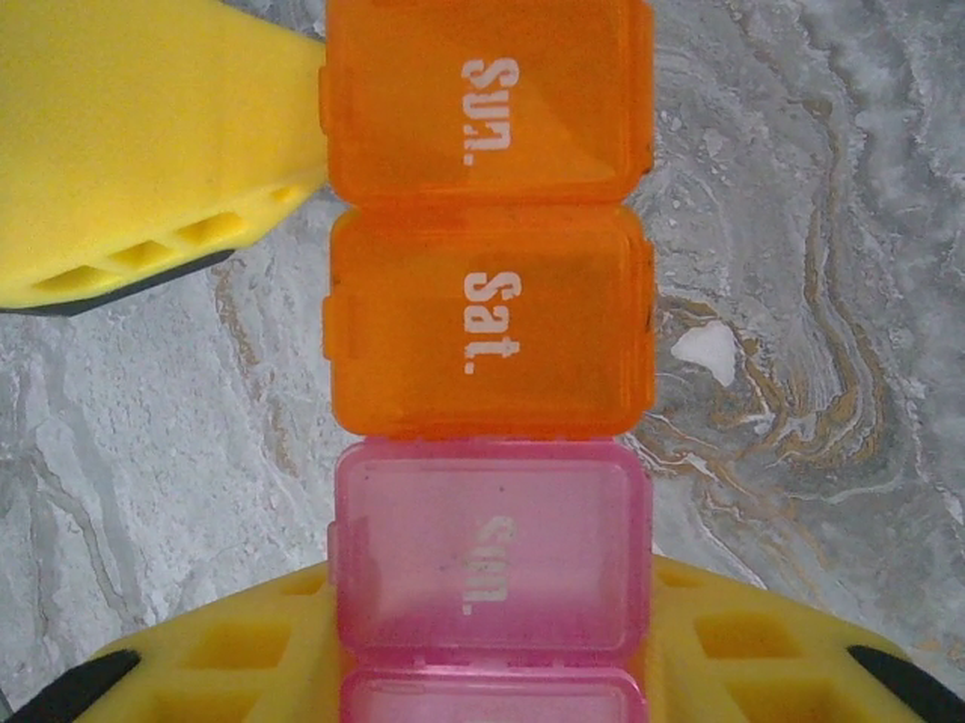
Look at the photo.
Is the pill box at x=477, y=550 narrow enough for a parallel gripper with a 2 inches stroke? (yes/no)
=> Yes
For moving the pill box at x=477, y=550 to the pill organizer at x=477, y=323, state the direction in the image: up or down.
=> Up
Is the width of the pill organizer at x=477, y=323 larger than 0.57 inches? (yes/no)
=> Yes
